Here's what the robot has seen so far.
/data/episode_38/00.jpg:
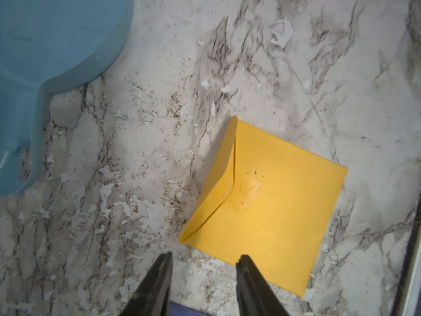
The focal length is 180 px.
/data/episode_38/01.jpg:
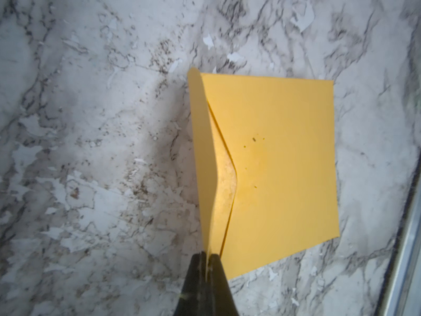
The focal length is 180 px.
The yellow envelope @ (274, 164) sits 4 in from the camera.
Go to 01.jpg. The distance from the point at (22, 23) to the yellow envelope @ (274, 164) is 6 in.
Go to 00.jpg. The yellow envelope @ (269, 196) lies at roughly 6 in from the camera.
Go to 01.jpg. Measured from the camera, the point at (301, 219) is 5 in away.
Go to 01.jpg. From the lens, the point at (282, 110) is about 5 in away.
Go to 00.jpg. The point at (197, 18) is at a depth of 6 in.
